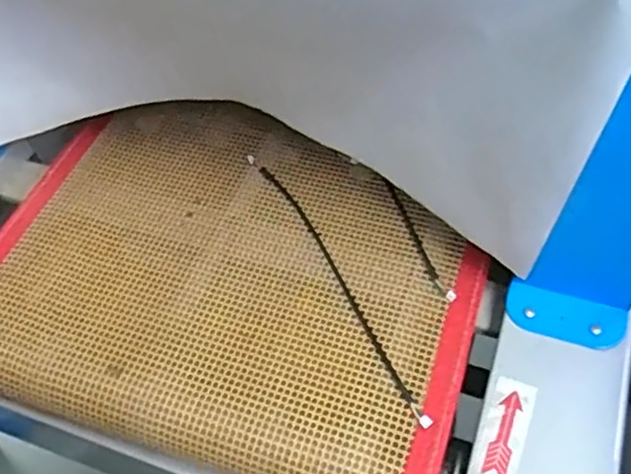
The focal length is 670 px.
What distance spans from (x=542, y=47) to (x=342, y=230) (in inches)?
9.67

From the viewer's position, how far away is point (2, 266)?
539 mm

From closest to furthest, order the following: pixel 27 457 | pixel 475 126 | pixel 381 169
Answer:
pixel 475 126, pixel 381 169, pixel 27 457

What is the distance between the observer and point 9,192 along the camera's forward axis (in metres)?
0.612

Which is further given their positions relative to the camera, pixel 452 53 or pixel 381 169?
pixel 381 169

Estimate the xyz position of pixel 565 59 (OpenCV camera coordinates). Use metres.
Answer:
(0.126, -0.089, 0.334)

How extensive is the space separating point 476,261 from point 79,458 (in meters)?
0.784

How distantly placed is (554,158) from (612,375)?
0.158m

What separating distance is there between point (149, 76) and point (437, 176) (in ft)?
0.821

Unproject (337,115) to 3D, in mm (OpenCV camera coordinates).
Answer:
(16, -90, 496)

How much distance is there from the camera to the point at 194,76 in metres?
0.547

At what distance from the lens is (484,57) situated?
1.203 feet

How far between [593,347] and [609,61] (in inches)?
8.31

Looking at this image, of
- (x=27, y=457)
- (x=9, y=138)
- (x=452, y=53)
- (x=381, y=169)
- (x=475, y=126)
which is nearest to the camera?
(x=452, y=53)

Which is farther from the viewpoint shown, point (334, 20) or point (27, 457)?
point (27, 457)

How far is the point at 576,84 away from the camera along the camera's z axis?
1.116 feet

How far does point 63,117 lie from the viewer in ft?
1.869

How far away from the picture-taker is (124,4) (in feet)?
1.566

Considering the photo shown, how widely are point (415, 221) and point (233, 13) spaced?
0.215 meters

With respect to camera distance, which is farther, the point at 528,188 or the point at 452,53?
the point at 528,188

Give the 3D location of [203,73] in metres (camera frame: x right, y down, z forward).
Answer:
(-0.092, -0.133, 0.543)

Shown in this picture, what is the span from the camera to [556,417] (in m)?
0.424

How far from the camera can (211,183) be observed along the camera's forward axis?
574mm
